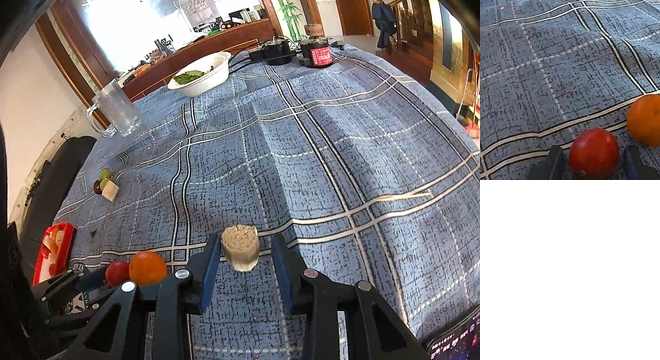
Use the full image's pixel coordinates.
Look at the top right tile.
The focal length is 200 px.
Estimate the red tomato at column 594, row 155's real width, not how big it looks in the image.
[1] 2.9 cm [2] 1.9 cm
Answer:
[1] 2.9 cm
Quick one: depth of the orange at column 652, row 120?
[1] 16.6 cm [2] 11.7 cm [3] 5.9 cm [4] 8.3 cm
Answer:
[2] 11.7 cm
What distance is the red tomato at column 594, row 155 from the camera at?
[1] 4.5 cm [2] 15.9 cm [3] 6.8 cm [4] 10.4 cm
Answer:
[4] 10.4 cm
